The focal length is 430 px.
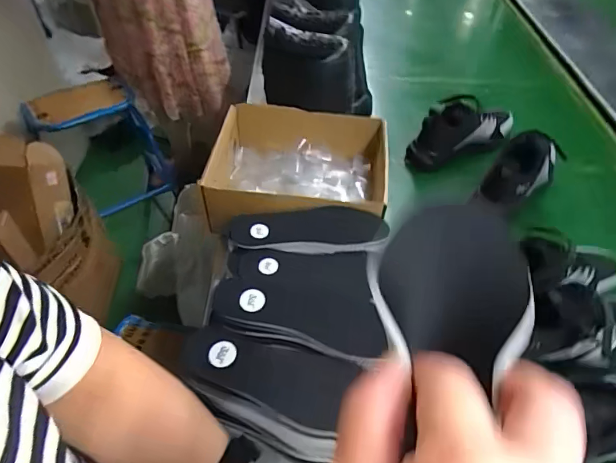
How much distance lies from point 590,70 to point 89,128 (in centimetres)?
176.8

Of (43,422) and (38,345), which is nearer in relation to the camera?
(43,422)

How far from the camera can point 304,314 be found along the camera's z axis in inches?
18.36

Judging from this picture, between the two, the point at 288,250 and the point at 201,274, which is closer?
the point at 288,250

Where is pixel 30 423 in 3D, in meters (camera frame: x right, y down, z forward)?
(-0.138, 0.095, 0.214)

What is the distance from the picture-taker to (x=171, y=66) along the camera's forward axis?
1.21 m

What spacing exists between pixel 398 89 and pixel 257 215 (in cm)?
62.2

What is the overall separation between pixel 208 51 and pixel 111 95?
0.31 metres

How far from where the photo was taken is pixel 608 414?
440mm

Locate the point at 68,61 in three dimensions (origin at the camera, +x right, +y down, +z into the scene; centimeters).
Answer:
(-92.3, -65.6, 166.4)

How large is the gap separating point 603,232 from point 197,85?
107.8cm

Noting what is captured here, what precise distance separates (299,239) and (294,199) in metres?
0.07

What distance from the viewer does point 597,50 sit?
114.0cm

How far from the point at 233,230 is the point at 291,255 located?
86 mm

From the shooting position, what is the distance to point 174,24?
1131mm

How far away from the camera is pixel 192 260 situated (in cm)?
112.9

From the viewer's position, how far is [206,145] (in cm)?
171.2

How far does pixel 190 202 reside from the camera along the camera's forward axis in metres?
1.24

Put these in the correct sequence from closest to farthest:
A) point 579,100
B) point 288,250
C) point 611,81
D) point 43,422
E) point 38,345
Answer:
point 43,422
point 38,345
point 288,250
point 579,100
point 611,81

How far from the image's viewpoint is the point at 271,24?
2.225 feet

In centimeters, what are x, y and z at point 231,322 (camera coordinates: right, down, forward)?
(-8.3, 9.8, 46.8)

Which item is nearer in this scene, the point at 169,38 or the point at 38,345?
the point at 38,345

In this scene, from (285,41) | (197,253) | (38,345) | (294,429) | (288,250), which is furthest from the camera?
(197,253)
